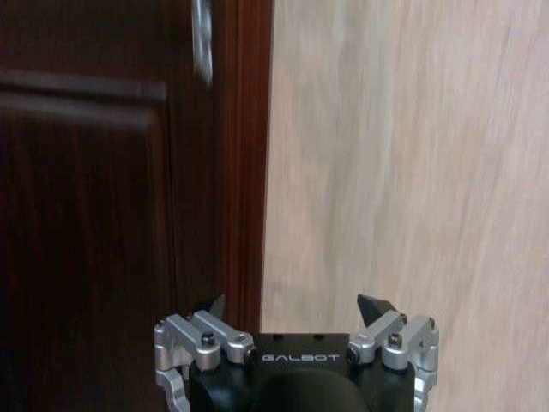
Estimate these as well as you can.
Say the depth of the surface at <171, 359>.

Depth: 14.9 centimeters.

Distance of the surface at <377, 348> from the lens?

Maybe 13.3 centimeters.

Find the distance between the surface at <171, 359> and the surface at <377, 348>.

Close to 10.6 centimeters.

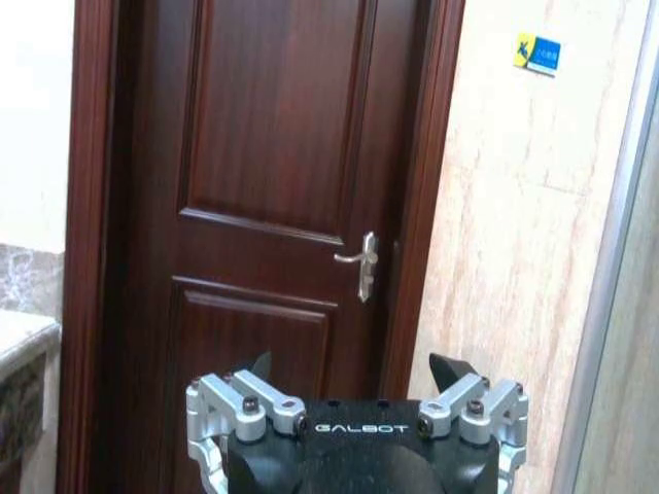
Say the depth of the surface at <535, 449>.

Depth: 94.6 centimeters.

Distance of the surface at <105, 124> from the lens?

Maybe 71.3 centimeters.

Find the distance between the surface at <550, 456> and the surface at <64, 391>.

Close to 126.1 centimeters.

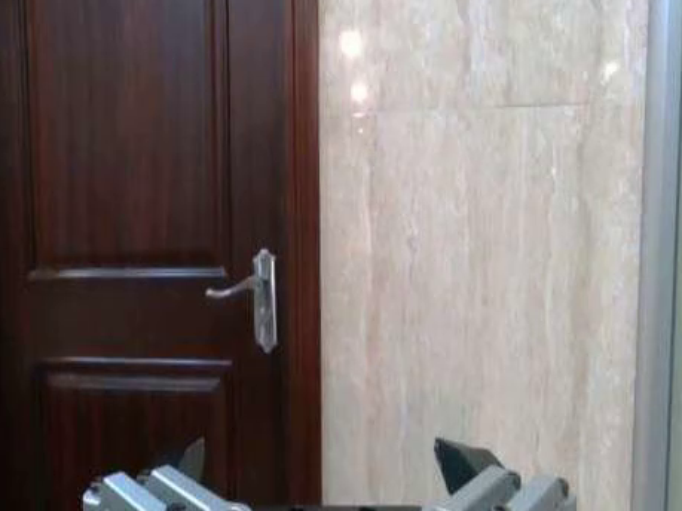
Say the depth of the surface at <216, 5>.

Depth: 92.1 centimeters.

Distance of the surface at <3, 204> from the lens?

Maybe 94.7 centimeters.

Find the distance between the surface at <635, 278> and the surface at <150, 127>.

Close to 86.2 centimeters.

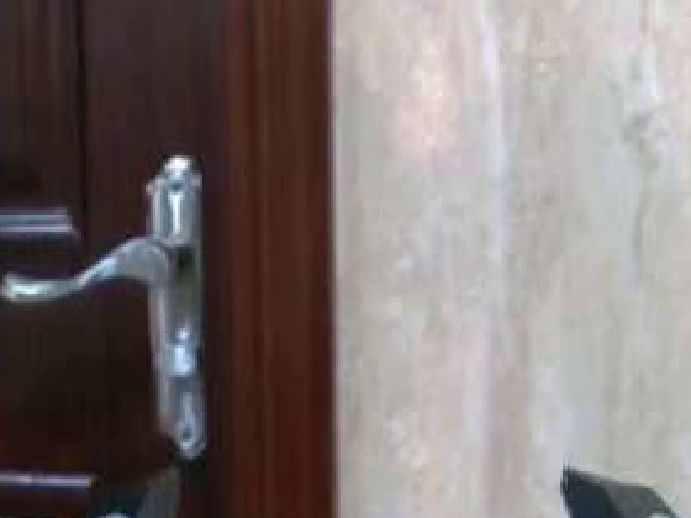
Say the depth of the surface at <92, 146>.

Depth: 53.1 centimeters.

Distance of the surface at <129, 102> from the lens?

Maybe 52.4 centimeters.

Find the distance between the surface at <240, 464> and the surface at <561, 408>.

Close to 16.4 centimeters.

